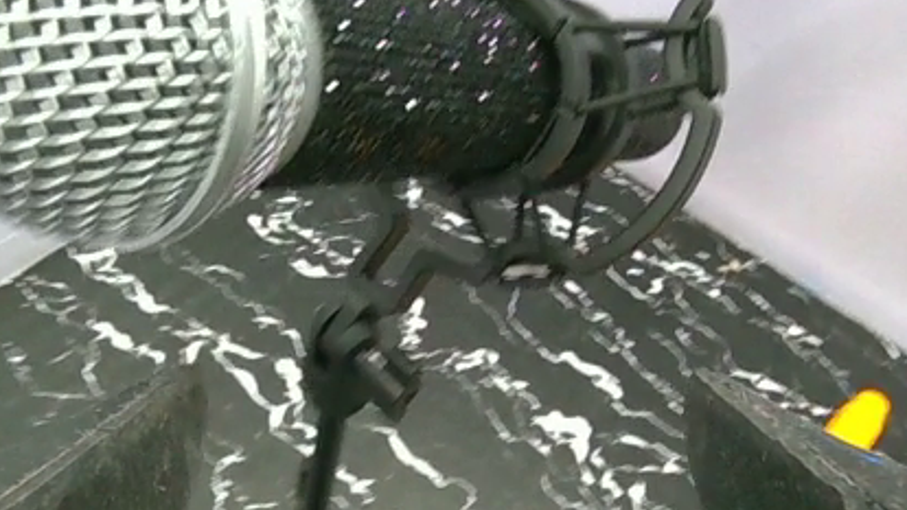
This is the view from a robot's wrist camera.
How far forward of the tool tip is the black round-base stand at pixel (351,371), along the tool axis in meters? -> Roughly 0.052 m.
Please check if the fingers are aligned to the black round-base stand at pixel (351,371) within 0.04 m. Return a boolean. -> False
